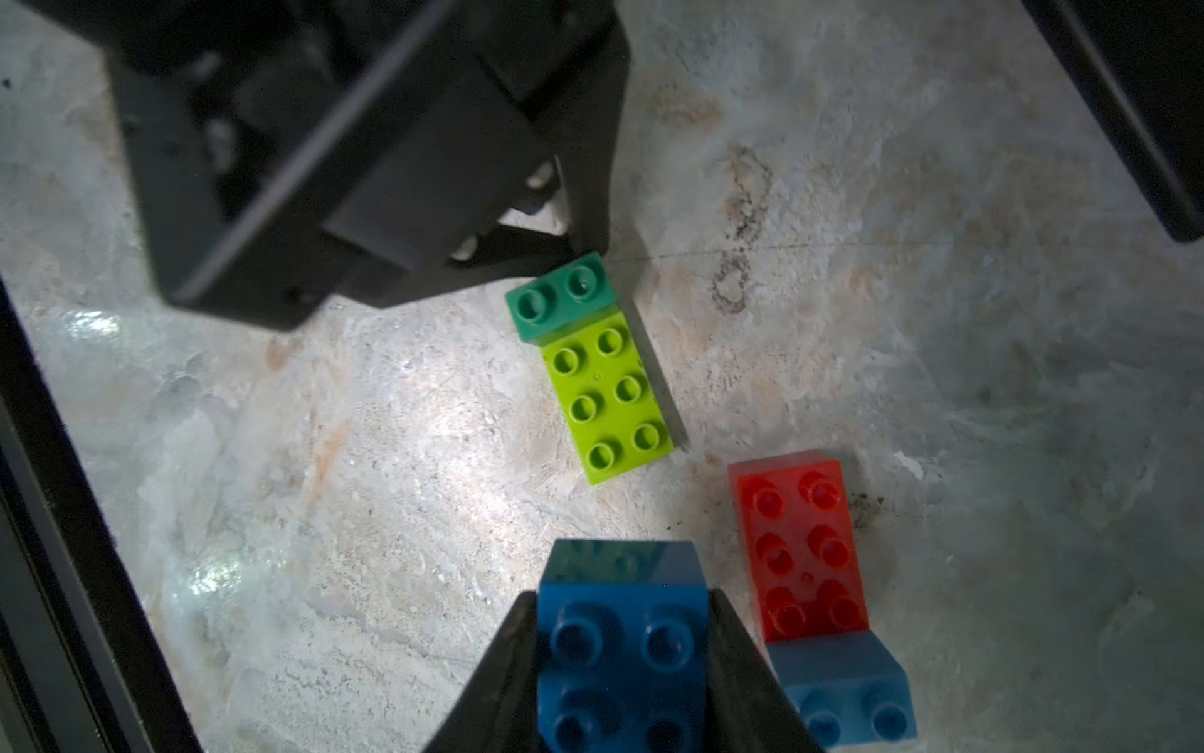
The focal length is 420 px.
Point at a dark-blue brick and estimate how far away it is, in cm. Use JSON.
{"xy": [623, 645], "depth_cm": 7.8}
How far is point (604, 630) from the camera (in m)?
0.078
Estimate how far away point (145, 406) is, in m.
0.165
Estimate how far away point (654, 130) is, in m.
0.146
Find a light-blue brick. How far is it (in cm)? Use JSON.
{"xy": [847, 684], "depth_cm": 10.9}
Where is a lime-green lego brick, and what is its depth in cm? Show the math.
Location: (609, 394)
Endpoints: (563, 411), (647, 379)
Size in pixels = sqrt((647 - 563)^2 + (411 - 379)^2) = 90 px
True size ≈ 2.9 cm
Distance = focal length * true size / size in pixels = 420 * 2.9 / 90 = 13.5 cm
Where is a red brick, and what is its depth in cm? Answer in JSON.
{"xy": [801, 548], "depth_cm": 13.1}
